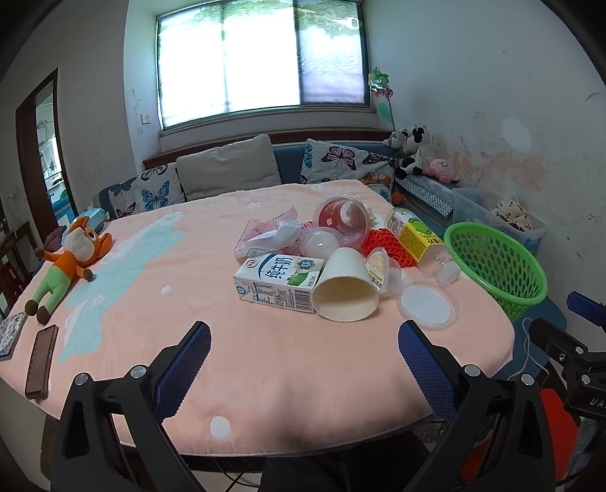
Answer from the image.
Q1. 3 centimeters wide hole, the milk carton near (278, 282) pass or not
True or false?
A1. false

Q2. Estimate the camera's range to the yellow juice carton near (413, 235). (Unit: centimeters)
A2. 33.8 centimeters

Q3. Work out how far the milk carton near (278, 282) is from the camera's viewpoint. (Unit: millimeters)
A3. 273 millimeters

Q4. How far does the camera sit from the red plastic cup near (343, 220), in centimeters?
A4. 37.7 centimeters

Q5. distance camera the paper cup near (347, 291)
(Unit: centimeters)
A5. 26.3 centimeters

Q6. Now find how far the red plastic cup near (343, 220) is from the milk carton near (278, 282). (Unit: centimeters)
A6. 16.8 centimeters

